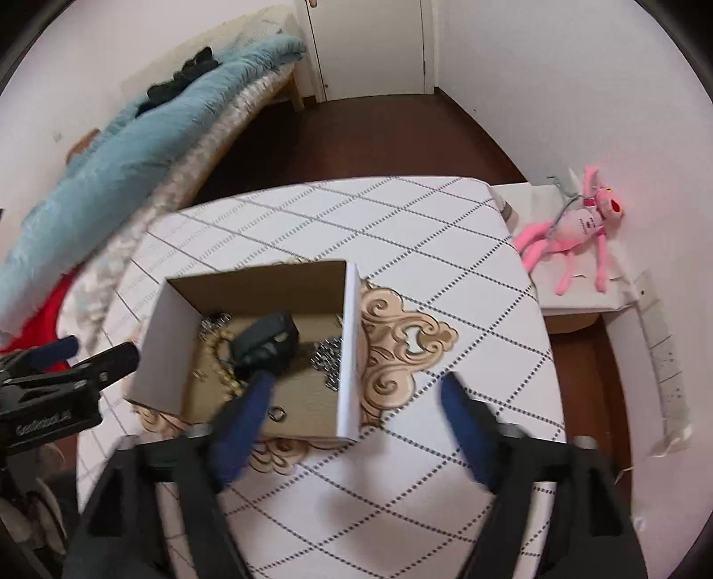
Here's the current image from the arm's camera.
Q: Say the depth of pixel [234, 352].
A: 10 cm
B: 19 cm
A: B: 19 cm
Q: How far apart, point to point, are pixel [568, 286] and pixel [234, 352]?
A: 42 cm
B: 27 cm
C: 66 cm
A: C: 66 cm
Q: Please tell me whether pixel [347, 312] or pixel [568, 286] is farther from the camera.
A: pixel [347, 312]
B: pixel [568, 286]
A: B: pixel [568, 286]
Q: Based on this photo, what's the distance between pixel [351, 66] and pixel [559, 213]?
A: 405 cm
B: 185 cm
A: B: 185 cm
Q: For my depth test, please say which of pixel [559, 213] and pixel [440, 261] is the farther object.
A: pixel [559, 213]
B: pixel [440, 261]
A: A: pixel [559, 213]
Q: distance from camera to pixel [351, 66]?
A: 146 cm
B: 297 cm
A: A: 146 cm
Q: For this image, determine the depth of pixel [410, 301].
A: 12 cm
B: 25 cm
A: B: 25 cm
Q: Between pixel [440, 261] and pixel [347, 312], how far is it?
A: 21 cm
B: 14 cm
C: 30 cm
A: B: 14 cm
